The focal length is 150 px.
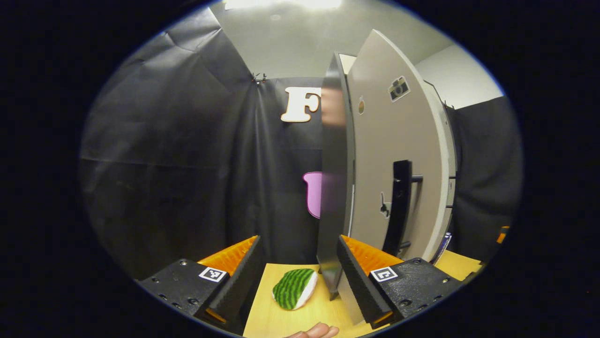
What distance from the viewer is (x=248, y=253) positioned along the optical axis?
0.105m

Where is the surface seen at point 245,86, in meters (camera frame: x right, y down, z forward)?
(-0.305, -0.543, 0.684)

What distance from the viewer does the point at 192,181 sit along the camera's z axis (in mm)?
351

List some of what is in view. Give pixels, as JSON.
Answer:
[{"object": "tabletop", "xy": [281, 315]}]

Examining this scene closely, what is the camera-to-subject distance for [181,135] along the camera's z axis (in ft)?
0.953

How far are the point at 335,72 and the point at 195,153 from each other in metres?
0.530

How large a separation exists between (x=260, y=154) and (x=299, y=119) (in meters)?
0.323

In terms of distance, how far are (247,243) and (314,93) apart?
0.972 m

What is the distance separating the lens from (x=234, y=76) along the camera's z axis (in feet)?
1.713

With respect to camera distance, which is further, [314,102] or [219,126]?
[314,102]

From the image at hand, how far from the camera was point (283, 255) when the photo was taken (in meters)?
0.801

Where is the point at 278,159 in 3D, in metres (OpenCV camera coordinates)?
(-0.118, -0.075, 0.835)

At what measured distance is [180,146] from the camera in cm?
29.0

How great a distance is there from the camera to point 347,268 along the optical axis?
0.314 feet

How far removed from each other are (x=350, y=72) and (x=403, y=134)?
1.022ft

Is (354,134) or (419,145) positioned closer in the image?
(419,145)

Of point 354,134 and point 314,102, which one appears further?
point 314,102

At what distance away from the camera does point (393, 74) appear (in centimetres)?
16.1
